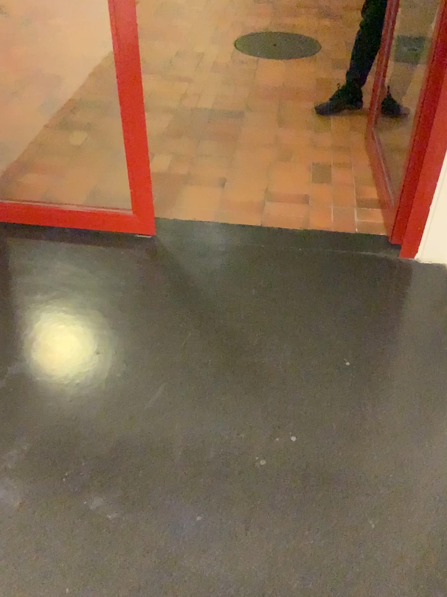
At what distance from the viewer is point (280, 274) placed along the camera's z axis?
2253 millimetres

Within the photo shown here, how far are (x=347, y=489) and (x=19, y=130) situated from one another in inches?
97.7

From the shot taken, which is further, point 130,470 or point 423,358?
point 423,358

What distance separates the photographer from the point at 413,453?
5.31 ft

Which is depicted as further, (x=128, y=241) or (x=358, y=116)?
(x=358, y=116)

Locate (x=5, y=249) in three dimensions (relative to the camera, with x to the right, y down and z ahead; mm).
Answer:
(-893, -200, 2379)

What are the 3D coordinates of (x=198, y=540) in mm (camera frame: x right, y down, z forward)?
(-61, 596, 1424)

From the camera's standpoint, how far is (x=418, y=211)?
217 cm

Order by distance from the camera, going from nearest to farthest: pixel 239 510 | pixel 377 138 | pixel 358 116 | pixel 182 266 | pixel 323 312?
pixel 239 510 < pixel 323 312 < pixel 182 266 < pixel 377 138 < pixel 358 116

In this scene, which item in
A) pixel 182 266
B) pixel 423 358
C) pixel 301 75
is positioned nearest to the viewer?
pixel 423 358

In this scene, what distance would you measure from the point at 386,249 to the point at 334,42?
304cm

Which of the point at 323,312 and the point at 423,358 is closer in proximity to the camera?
the point at 423,358

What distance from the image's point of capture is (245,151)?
10.00 feet

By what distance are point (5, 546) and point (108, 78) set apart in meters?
3.32

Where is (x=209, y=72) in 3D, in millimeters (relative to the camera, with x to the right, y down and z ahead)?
(-97, -1575, 4031)

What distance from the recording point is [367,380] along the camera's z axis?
1831 mm

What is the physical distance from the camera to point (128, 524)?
145 centimetres

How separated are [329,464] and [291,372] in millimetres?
354

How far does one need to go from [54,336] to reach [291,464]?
0.92 meters

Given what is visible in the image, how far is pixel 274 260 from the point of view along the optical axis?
232 cm

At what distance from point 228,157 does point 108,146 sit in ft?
2.13

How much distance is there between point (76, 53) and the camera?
4319 mm

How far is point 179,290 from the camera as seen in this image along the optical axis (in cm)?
217
